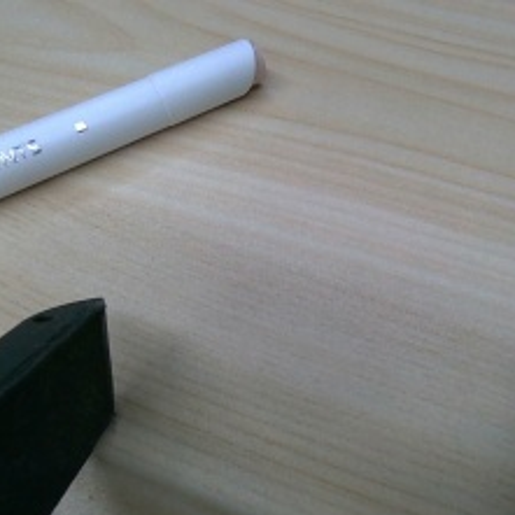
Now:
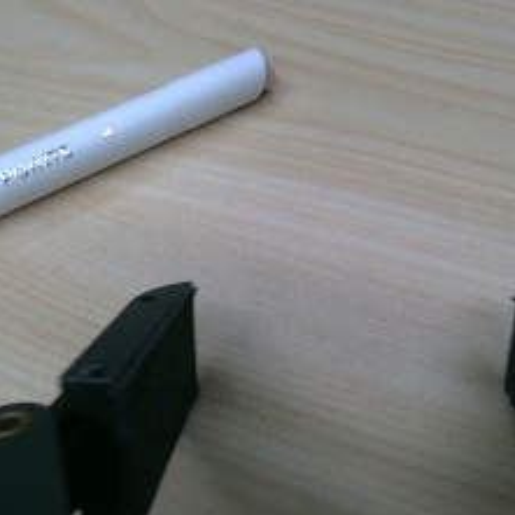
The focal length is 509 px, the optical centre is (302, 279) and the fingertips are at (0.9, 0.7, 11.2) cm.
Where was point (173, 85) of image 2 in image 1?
[154, 77]
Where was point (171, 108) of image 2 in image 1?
[151, 102]
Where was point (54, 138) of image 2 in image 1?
[24, 131]
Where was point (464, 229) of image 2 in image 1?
[465, 242]
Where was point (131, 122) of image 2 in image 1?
[107, 116]
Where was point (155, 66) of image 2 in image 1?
[141, 56]
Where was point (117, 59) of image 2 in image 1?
[100, 47]
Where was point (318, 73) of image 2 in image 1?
[314, 67]
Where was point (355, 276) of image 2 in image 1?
[342, 290]
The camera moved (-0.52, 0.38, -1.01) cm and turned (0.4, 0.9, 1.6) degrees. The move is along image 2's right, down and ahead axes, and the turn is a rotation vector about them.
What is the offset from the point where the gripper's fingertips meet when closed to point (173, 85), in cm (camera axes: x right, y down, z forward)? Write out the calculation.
Same point in image 1: (154, 77)
Lens distortion: small
Without the rotation = (154, 77) rotated by (-0.4, -0.9, -1.6) degrees = (140, 84)
Parallax in x = 140 − 173 = -33 px
Pixels from centre = 140 − 302 = -162 px
Depth = (focal length × move right − pixels from centre × move ahead) ÷ parallax = (509 × (-0.52) − (-162) × (-1.01)) ÷ (-33) = (-264.68 − 163.62) ÷ (-33) = -428.3 ÷ (-33) = 13.0 cm
Right of the camera = (x − centre x) × depth ÷ focal length = (173 − 302) × 13.0 ÷ 509 = -3.3 cm
Down from the camera = (y − centre y) × depth ÷ focal length = (85 − 279) × 13.0 ÷ 509 = -5.0 cm
Offset = (right, down, depth) − fingertips = (-3.3, -5.0, 13.0) − (0.9, 0.7, 11.2) = (-4.2, -5.7, 1.8) cm
Between the fingers? no
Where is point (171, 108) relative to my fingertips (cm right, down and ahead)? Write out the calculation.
Same point in image 1: (151, 102)
Lens distortion: small
Without the rotation = (151, 102) rotated by (-0.4, -0.9, -1.6) degrees = (138, 110)
Parallax in x = 138 − 171 = -33 px
Pixels from centre = 138 − 302 = -164 px
Depth = (focal length × move right − pixels from centre × move ahead) ÷ parallax = (509 × (-0.52) − (-164) × (-1.01)) ÷ (-33) = (-264.68 − 165.64) ÷ (-33) = -430.32 ÷ (-33) = 13.0 cm
Right of the camera = (x − centre x) × depth ÷ focal length = (171 − 302) × 13.0 ÷ 509 = -3.3 cm
Down from the camera = (y − centre y) × depth ÷ focal length = (108 − 279) × 13.0 ÷ 509 = -4.4 cm
Offset = (right, down, depth) − fingertips = (-3.3, -4.4, 13.0) − (0.9, 0.7, 11.2) = (-4.2, -5.1, 1.8) cm
Between the fingers? no
